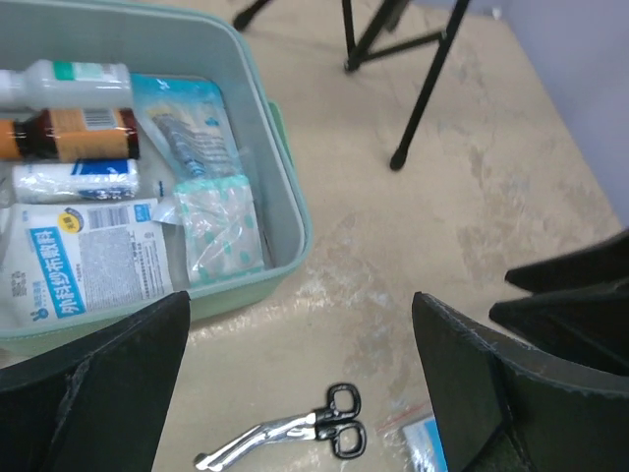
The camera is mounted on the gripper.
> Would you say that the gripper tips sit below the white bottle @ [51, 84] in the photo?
Yes.
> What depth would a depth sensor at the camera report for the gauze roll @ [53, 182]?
The camera is 0.278 m from the gauze roll @ [53, 182].
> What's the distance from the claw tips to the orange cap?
0.265 m away.
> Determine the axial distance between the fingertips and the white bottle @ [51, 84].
The white bottle @ [51, 84]: 0.204 m.
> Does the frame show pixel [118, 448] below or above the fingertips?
In the frame, pixel [118, 448] is below the fingertips.
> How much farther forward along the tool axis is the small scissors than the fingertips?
Roughly 0.019 m.
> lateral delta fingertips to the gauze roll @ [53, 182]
Best guess: 0.187 m to the left.
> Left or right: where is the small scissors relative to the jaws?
Right!
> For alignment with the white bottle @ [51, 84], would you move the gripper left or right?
Left, no doubt.
